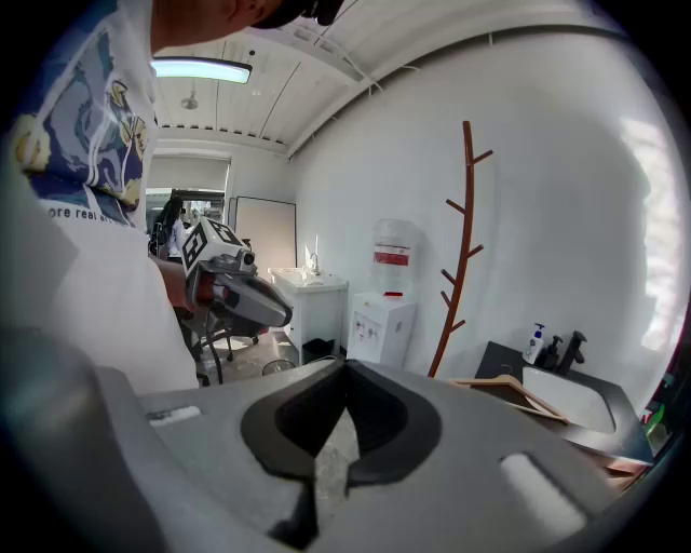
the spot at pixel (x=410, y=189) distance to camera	0.96 m
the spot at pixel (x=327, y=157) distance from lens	1.73 m
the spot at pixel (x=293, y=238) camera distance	2.53 m
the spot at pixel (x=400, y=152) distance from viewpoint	0.99 m
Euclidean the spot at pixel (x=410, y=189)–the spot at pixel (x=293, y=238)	2.03 m
